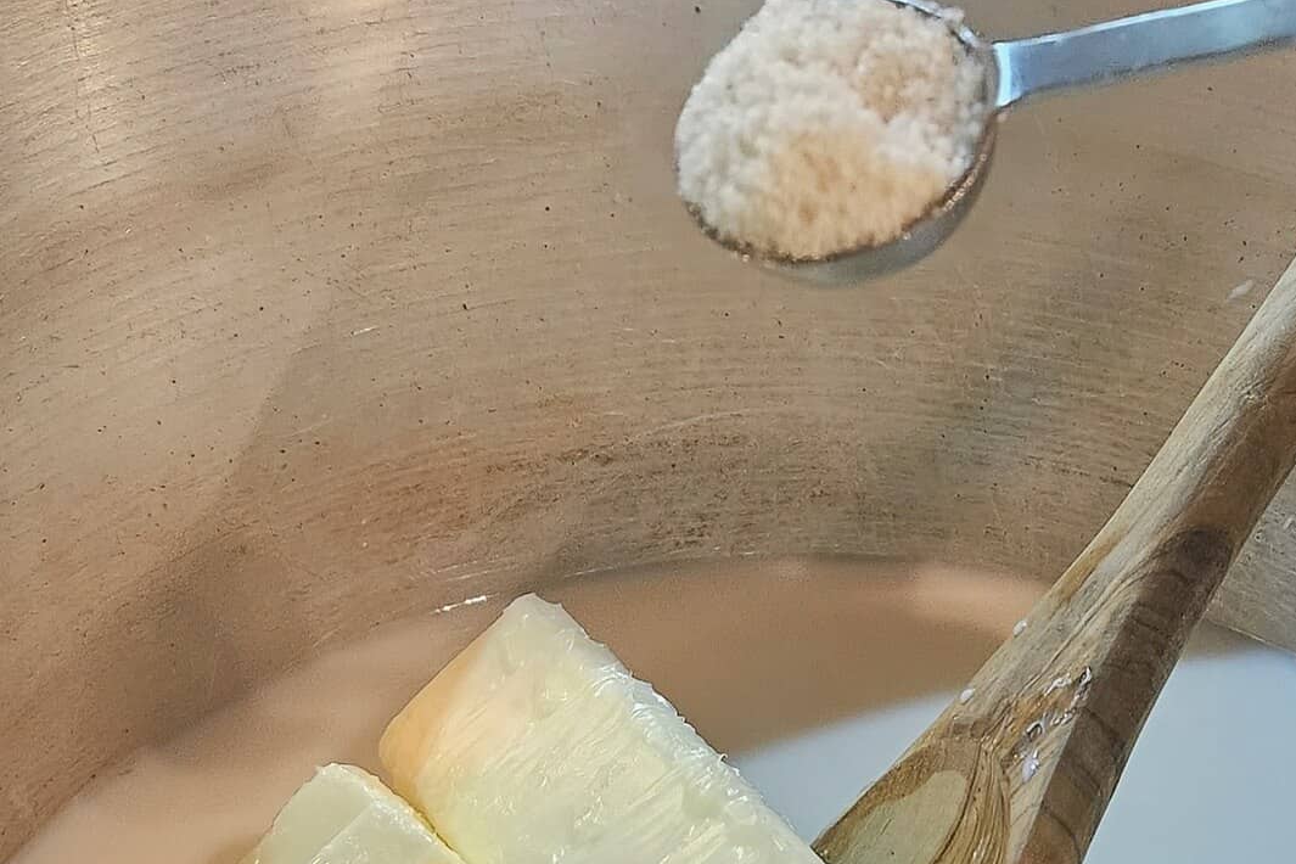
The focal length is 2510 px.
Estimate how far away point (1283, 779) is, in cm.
30.6
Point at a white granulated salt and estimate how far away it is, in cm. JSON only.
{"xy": [826, 124], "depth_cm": 25.1}
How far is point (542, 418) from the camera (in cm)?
33.1
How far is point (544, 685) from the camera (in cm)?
29.1
